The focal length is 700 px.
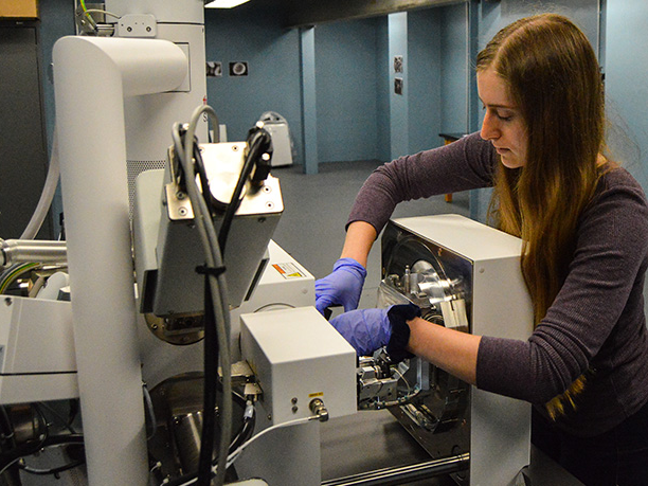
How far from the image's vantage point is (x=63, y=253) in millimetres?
1174

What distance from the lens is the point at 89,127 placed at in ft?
2.80

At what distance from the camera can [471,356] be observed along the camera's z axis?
1.16m

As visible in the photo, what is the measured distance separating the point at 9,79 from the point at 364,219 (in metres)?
4.28

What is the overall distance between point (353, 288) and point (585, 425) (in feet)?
1.75

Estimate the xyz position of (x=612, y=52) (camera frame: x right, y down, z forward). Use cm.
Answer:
(183, -121, 439)

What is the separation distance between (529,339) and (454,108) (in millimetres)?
6865

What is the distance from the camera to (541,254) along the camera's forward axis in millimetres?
1263

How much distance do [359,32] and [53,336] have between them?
29.6 feet

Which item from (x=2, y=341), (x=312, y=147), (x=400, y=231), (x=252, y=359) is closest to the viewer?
(x=2, y=341)

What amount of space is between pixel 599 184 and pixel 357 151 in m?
8.70

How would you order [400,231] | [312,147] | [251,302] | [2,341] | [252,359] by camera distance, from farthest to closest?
[312,147] → [400,231] → [251,302] → [252,359] → [2,341]

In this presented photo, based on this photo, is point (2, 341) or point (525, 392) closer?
point (2, 341)

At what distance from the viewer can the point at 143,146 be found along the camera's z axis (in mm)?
1389

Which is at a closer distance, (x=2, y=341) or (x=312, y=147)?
(x=2, y=341)

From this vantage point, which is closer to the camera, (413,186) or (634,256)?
(634,256)

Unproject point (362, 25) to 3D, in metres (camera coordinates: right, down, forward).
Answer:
(0.52, -2.90, 9.39)

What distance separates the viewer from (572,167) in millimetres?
1206

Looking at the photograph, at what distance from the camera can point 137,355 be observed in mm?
951

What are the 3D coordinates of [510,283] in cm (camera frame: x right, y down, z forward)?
(36, 8, 135)

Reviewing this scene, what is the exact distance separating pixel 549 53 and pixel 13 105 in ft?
15.7

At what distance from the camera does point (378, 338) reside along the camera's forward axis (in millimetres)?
1245

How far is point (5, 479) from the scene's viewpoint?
1119 mm
